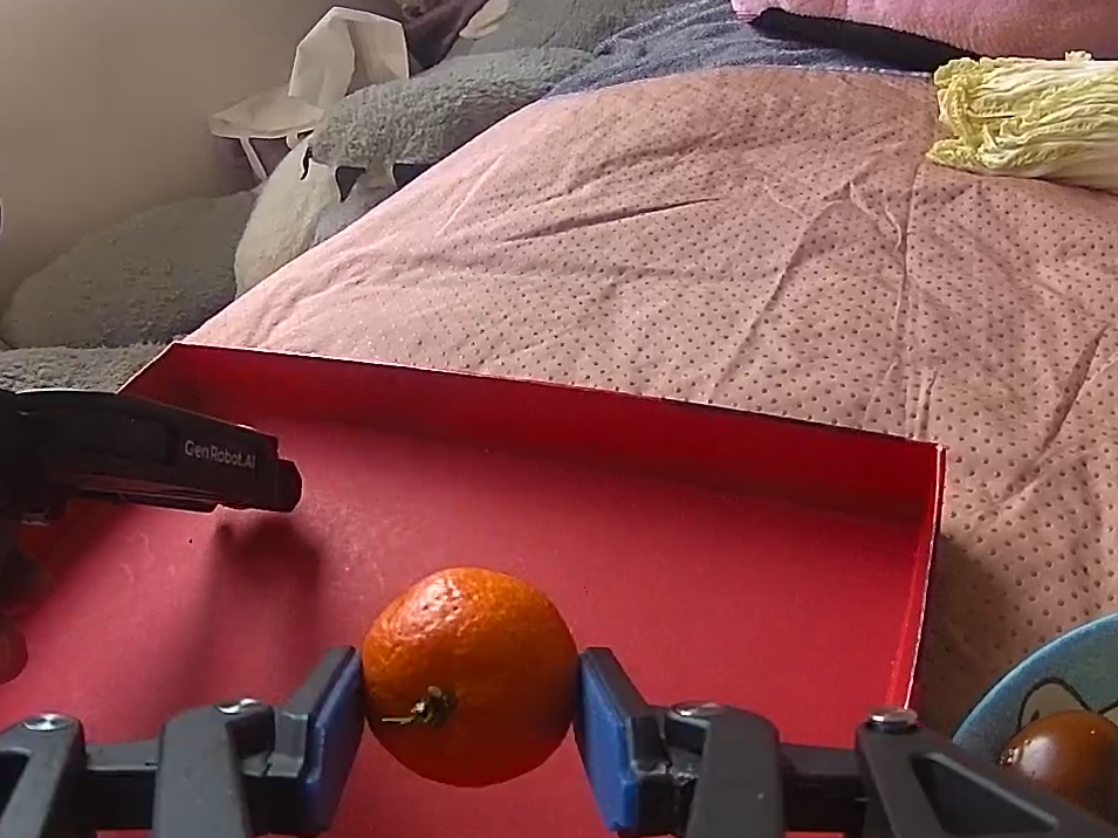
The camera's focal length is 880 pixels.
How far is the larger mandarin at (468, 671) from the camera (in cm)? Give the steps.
Real span ~ 3.5 cm
Edge pixels: (468, 567), (468, 788)
Span in pixels = 788 - 567 = 221 px
Distance = focal length * real span / span in pixels = 880 * 3.5 / 221 = 13.9 cm
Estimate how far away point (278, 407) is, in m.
0.383
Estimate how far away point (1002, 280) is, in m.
0.340
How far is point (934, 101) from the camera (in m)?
0.477
